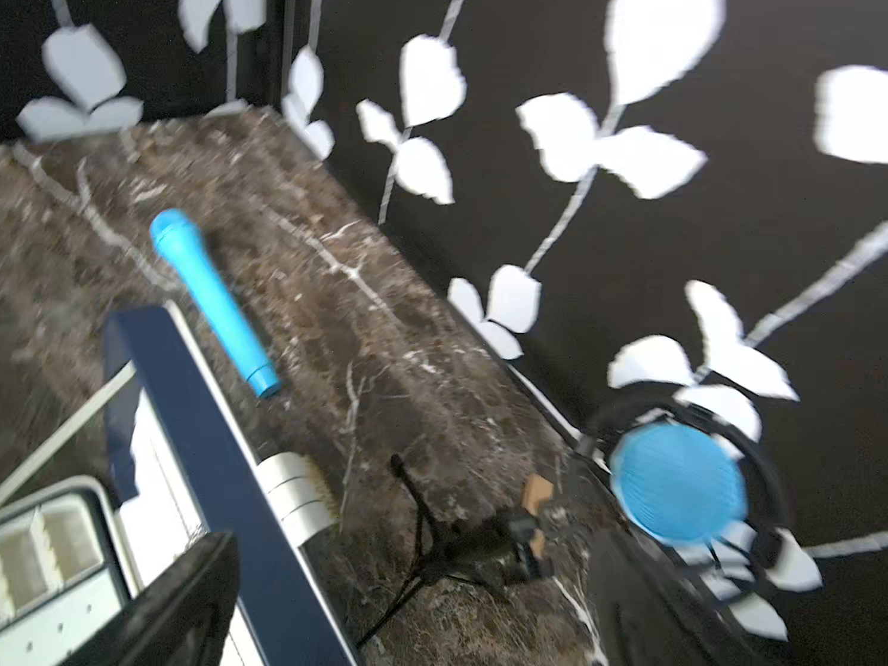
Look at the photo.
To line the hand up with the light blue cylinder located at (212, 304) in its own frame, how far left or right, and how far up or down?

It's 20.9 cm left and 8.8 cm down.

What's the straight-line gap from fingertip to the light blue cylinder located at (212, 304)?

Distance is 39.0 cm.

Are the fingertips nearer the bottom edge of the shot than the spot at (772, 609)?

No.

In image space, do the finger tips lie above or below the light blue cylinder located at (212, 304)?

The finger tips appear below the light blue cylinder located at (212, 304) in the photo.

